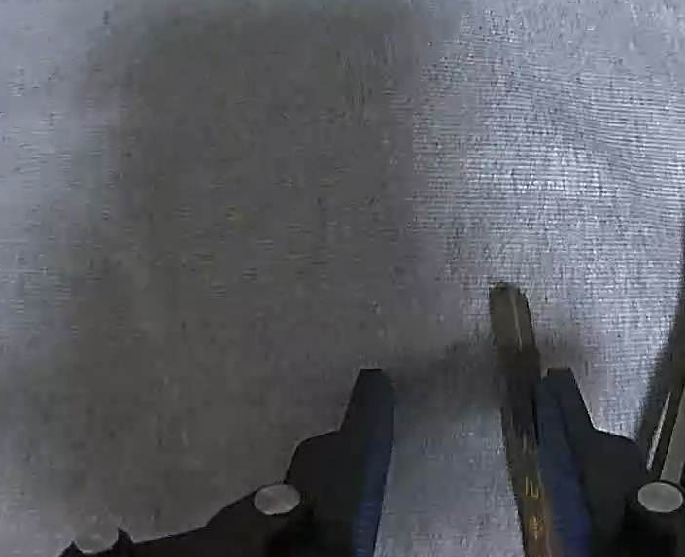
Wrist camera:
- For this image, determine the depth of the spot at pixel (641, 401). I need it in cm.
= 12.9
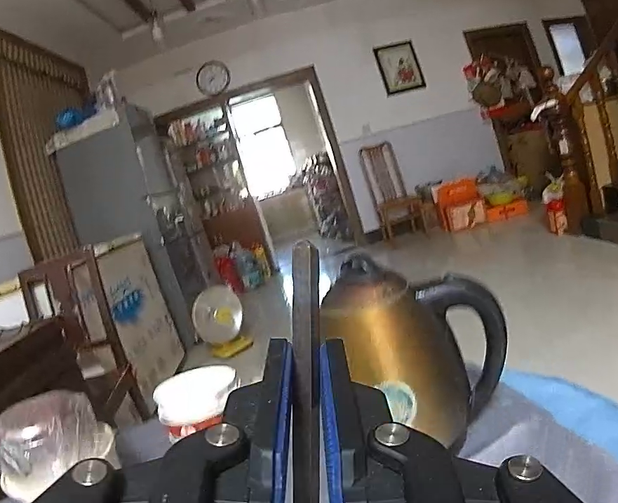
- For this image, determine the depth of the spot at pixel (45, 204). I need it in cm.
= 248.3
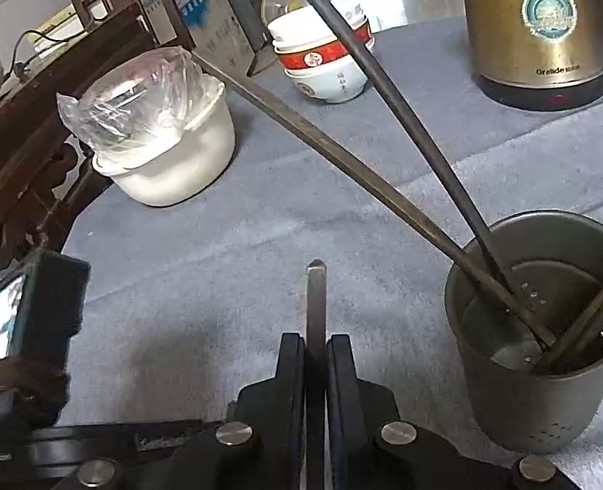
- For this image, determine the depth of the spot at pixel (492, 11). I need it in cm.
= 33.9
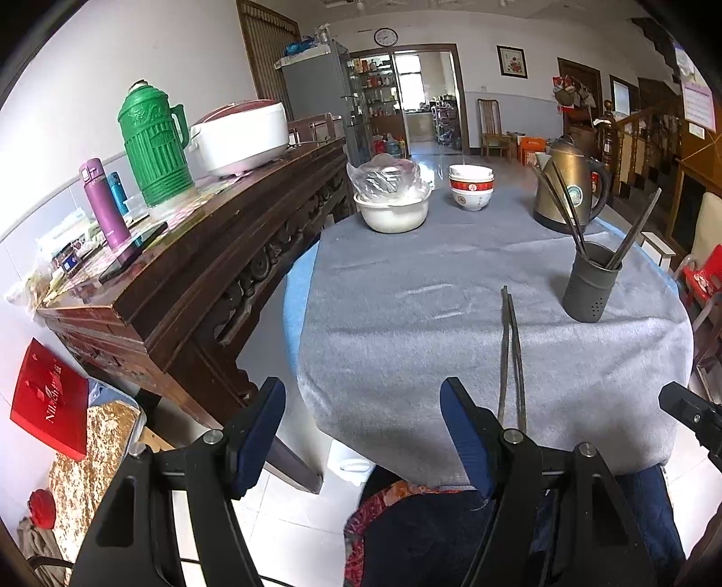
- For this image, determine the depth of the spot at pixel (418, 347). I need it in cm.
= 35.2
